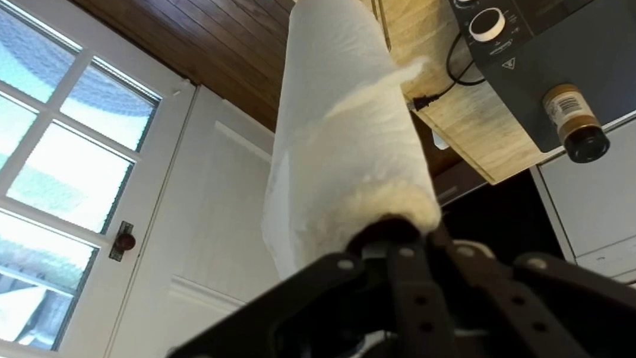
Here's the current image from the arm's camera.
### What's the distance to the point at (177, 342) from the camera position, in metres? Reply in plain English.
The depth is 1.39 metres.

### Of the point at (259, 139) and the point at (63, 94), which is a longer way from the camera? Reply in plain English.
The point at (259, 139) is the more distant one.

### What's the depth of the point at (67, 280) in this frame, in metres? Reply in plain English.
Roughly 1.28 metres.

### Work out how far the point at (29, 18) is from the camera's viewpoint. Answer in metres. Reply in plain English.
Estimated at 1.55 metres.

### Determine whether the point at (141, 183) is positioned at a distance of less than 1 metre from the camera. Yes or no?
no

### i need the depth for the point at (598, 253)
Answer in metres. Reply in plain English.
Estimated at 1.60 metres.

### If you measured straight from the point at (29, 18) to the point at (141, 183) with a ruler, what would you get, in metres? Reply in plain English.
Roughly 0.69 metres in a straight line.

